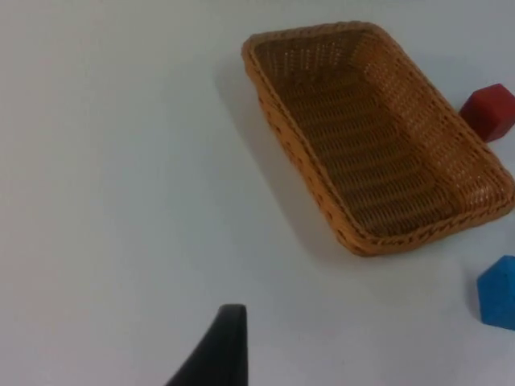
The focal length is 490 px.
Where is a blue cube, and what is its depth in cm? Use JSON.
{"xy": [499, 292], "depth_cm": 45.1}
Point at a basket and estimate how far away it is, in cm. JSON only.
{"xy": [265, 96], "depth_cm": 50.2}
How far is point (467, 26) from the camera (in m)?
0.77
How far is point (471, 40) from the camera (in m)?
0.74
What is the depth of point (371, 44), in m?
0.60
